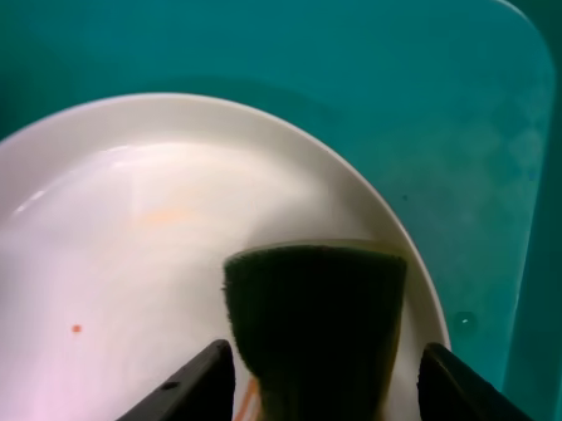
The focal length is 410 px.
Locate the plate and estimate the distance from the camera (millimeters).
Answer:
(116, 243), 157 millimeters

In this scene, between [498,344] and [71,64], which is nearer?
[498,344]

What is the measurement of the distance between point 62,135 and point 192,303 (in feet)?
0.24

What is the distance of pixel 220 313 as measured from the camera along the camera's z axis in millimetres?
149

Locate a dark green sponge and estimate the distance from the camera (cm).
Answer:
[317,322], 14.1 cm

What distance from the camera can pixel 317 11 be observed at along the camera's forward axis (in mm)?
157

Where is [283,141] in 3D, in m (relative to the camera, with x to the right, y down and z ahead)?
(0.001, -0.024, 0.141)

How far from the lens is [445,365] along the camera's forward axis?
7.6 centimetres

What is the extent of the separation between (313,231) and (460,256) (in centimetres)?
5.2

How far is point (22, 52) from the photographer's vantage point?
0.576ft

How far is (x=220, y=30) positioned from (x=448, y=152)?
99mm

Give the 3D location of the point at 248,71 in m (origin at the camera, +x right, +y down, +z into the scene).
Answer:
(-0.012, -0.053, 0.159)

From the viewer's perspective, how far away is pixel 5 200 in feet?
0.52

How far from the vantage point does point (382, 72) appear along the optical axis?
15.0 cm

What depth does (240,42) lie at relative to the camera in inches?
6.32

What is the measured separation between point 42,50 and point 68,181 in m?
0.06

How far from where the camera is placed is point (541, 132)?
0.14 meters
